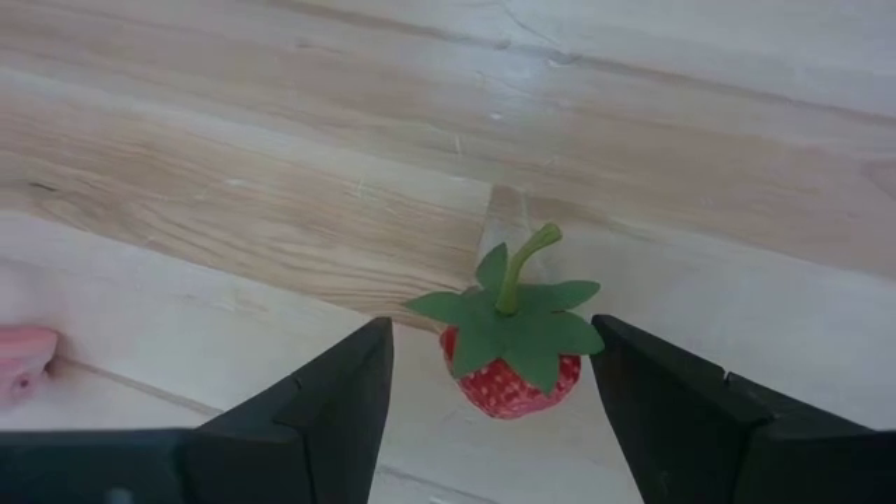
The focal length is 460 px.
| the red strawberry near (510,361) depth estimate (mm) | 90 |
